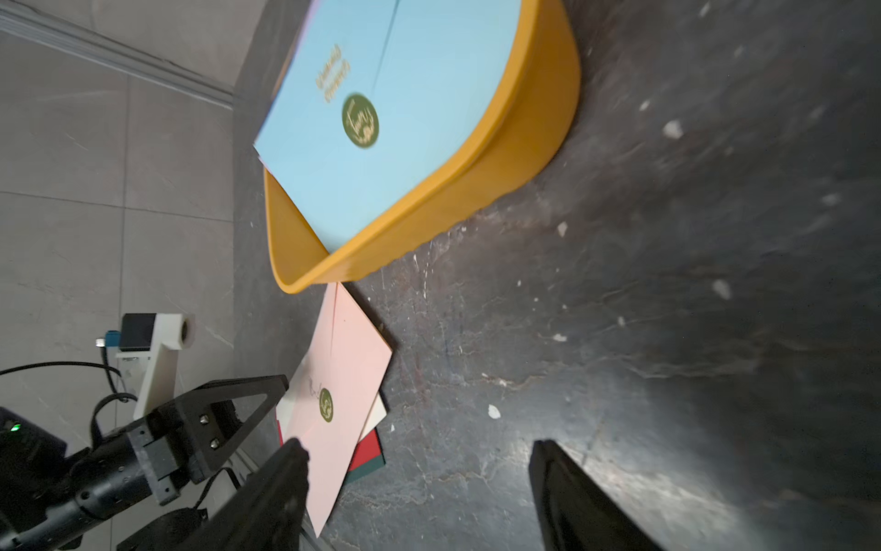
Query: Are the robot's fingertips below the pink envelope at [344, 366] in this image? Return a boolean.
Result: True
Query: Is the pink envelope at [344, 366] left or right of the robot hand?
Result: Left
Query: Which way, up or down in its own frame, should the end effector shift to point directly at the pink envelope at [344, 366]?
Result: Down
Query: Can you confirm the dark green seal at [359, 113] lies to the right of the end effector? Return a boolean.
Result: False
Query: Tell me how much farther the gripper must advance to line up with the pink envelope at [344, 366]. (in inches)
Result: 6 inches
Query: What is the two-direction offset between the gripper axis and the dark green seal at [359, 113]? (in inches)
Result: 2 inches to the left, then 3 inches up
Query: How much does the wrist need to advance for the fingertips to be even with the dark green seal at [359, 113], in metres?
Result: 0.14 metres
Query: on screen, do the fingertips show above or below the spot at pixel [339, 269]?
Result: Below
